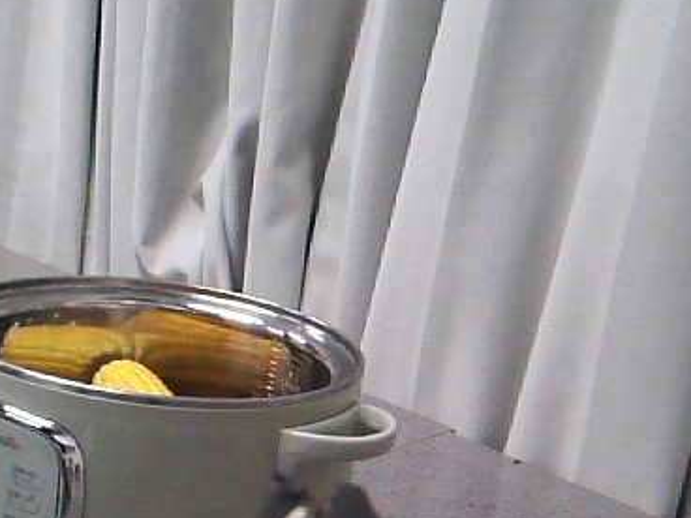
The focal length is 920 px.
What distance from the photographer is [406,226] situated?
86.9cm

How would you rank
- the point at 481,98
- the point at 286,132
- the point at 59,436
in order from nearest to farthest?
the point at 59,436, the point at 481,98, the point at 286,132

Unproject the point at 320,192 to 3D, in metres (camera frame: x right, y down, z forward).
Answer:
(-0.027, -0.071, 0.981)

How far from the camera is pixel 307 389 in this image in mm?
567

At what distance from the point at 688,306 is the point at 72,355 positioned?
0.453 metres

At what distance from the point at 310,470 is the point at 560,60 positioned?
18.88 inches

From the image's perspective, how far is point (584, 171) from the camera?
0.761 m

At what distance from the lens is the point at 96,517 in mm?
413

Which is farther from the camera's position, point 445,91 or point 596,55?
point 445,91

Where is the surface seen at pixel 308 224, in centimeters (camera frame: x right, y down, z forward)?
(-3.9, -3.7, 98.1)

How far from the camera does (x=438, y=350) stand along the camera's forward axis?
2.804 ft

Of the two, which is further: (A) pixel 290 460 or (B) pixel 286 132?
(B) pixel 286 132

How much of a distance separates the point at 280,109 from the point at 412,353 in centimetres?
28.8

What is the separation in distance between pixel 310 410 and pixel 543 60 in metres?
0.459

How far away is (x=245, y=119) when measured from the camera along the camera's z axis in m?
1.016

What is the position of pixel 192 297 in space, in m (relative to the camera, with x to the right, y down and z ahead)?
(-0.106, 0.027, 0.630)

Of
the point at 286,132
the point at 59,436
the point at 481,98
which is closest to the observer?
the point at 59,436

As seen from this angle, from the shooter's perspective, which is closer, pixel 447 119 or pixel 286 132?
pixel 447 119

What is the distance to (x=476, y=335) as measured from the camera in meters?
0.831

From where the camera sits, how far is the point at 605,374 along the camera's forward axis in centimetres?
74.2

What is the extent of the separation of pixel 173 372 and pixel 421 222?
1.065 ft

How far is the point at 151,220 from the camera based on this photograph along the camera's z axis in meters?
1.100

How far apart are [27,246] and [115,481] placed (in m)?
0.944
